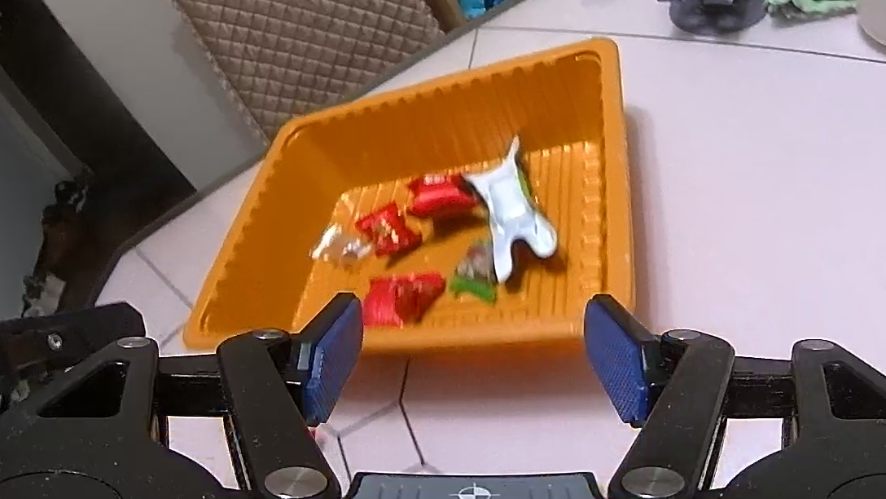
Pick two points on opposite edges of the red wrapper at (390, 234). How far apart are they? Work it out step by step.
Actual size ≈ 3.7 cm
Edges: (373, 211), (404, 252)
Size in pixels = sqrt((404 - 373)^2 + (252 - 211)^2) = 51 px
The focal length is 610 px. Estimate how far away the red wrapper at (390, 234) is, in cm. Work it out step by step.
Distance from the camera = focal length * actual size / size in pixels = 610 * 3.7 / 51 = 44.3 cm
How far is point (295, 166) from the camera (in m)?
0.47
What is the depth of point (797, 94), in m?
0.38
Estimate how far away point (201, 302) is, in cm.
36.5
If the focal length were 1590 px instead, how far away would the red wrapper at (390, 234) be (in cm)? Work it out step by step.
Distance from the camera = focal length * actual size / size in pixels = 1590 * 3.7 / 51 = 115.4 cm
